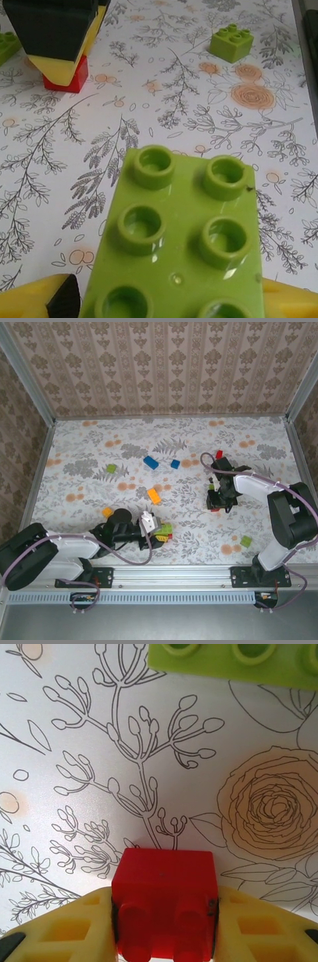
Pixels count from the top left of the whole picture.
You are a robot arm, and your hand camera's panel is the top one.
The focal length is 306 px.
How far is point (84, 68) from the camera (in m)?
0.27
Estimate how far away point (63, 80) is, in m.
0.25
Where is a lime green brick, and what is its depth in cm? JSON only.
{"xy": [178, 262], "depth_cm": 6.2}
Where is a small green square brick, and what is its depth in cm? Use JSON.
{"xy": [231, 43], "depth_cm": 30.0}
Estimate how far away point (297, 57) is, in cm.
32.5
